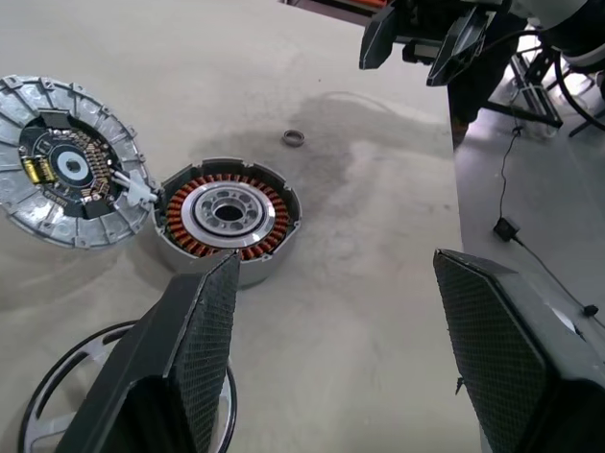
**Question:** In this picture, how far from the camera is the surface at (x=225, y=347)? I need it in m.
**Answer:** Approximately 0.092 metres.

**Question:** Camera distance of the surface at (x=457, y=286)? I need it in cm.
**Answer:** Close to 9.3 centimetres.

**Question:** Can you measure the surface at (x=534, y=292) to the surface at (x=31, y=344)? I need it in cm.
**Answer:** I'd say 21.8 centimetres.

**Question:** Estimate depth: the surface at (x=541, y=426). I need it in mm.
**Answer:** I'd estimate 61 millimetres.

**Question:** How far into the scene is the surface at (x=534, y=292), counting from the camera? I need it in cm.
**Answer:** The depth is 7.4 centimetres.

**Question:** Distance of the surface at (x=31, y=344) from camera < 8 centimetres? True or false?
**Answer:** False.

